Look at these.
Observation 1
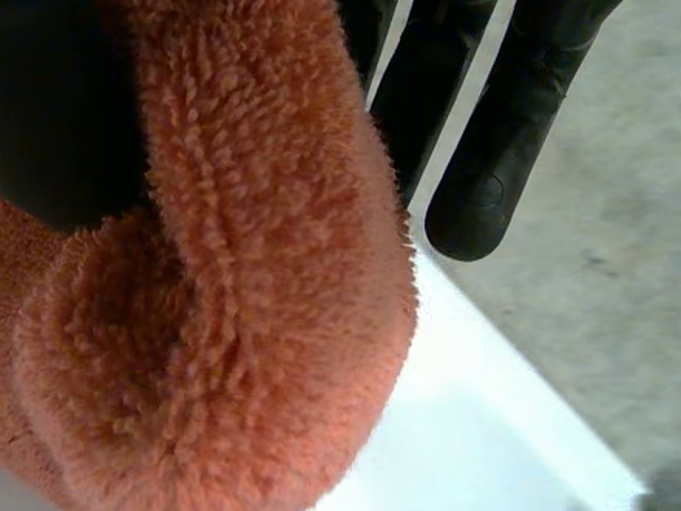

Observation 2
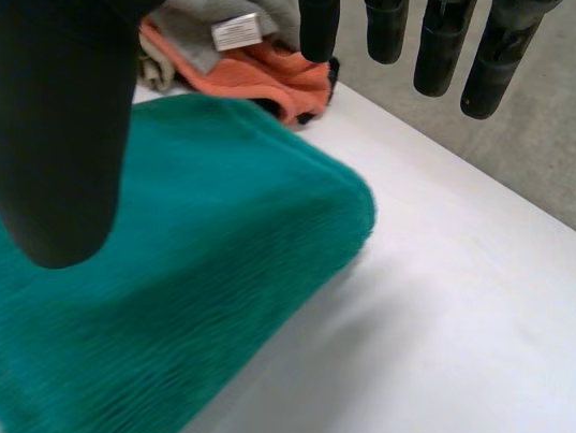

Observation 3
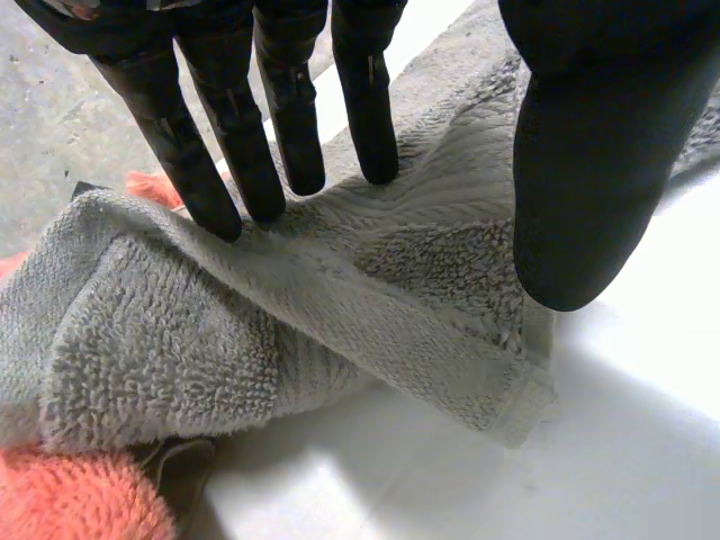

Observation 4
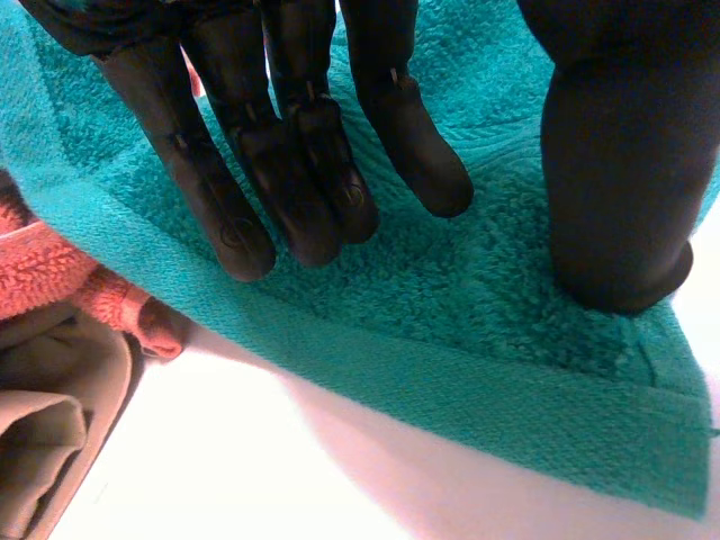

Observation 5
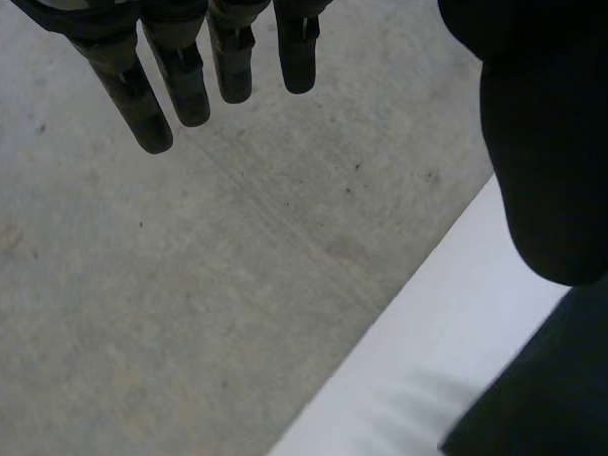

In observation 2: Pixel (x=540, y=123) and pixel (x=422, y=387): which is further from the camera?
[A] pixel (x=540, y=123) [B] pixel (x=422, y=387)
A
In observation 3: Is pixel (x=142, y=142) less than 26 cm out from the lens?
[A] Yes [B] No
B
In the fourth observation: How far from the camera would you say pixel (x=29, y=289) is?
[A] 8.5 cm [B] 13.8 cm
B
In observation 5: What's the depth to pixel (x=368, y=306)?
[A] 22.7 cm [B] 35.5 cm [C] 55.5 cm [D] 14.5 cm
C
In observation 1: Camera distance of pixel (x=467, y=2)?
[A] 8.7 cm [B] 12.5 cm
B
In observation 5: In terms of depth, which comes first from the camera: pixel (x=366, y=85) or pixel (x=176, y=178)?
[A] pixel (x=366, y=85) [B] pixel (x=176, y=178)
B
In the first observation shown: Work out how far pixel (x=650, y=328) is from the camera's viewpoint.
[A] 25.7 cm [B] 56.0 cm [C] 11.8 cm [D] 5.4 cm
B
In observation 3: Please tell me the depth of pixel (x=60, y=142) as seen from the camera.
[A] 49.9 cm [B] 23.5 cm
A
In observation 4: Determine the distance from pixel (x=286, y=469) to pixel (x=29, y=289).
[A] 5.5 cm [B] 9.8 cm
B
